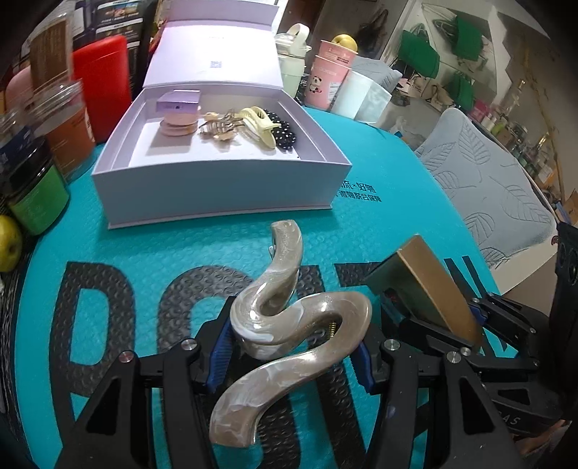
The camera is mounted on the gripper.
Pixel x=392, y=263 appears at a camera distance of 12.2 centimeters.
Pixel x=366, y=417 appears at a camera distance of 11.6 centimeters.
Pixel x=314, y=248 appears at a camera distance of 19.5 centimeters.
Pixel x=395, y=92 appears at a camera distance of 153.2 centimeters.
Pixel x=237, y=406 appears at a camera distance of 6.6 centimeters.
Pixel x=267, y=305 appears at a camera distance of 9.8 centimeters.
